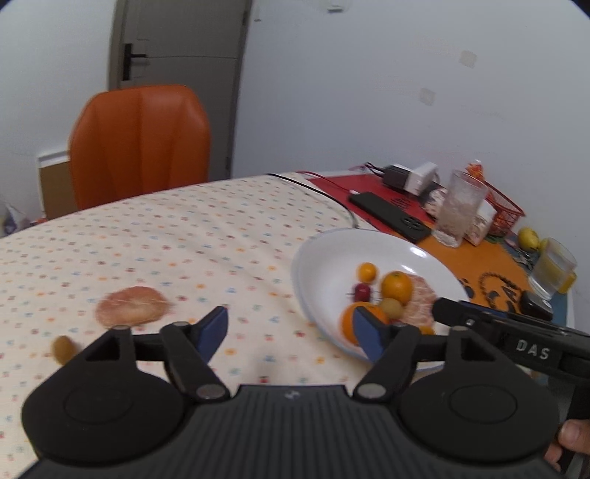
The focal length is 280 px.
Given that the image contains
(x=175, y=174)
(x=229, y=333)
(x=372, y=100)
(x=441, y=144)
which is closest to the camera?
(x=229, y=333)

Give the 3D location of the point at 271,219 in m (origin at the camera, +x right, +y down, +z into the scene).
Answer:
(-0.030, -0.039, 0.411)

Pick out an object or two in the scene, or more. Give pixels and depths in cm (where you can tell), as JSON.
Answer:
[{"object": "white plate", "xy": [332, 247], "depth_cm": 32.6}, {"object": "yellow cup", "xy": [553, 269]}, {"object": "small brown fruit", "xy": [63, 348]}, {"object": "orange chair", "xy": [140, 144], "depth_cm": 77.1}]

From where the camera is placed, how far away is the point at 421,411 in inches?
1.93

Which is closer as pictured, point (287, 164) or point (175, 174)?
point (175, 174)

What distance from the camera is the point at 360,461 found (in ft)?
0.124

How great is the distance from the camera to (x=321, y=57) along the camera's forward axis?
1.017 metres

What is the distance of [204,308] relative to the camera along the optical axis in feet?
0.849

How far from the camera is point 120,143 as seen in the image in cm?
72.0

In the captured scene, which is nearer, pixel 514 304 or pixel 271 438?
pixel 271 438

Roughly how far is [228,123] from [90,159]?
1.296 metres

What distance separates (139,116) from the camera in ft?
2.402

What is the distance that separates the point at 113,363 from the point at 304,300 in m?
0.184

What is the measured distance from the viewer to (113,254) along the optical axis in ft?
0.964

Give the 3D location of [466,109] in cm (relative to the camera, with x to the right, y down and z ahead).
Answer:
(52.3, -41.0, 62.4)

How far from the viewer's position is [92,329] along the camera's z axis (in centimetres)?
20.4

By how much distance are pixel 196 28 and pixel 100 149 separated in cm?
118.3

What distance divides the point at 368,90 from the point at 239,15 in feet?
3.936
